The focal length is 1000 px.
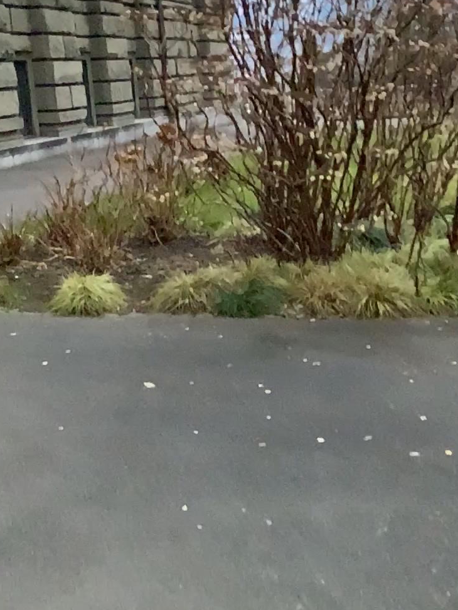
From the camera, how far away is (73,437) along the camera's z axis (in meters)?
4.32

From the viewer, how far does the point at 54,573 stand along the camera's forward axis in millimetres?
3178

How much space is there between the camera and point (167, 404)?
4.68 meters

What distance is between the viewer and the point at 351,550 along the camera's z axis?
3.25 meters

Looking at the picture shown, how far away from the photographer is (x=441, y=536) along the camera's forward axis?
3317 millimetres

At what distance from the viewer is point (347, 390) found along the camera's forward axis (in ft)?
15.7

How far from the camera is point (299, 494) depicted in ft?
12.1
